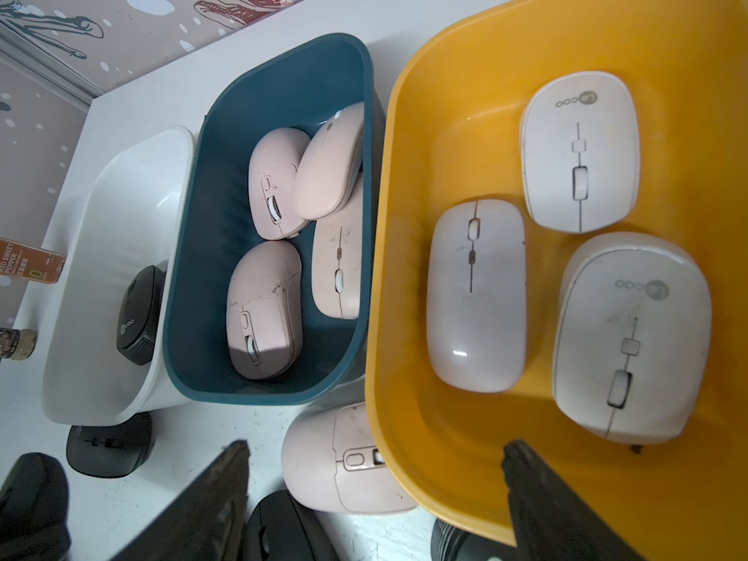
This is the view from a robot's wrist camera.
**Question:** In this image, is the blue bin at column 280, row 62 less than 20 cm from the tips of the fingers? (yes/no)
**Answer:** No.

